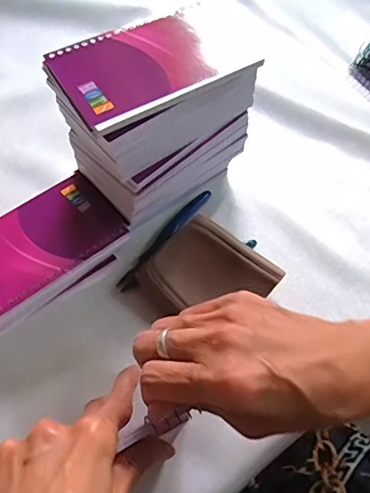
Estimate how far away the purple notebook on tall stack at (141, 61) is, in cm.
33.1
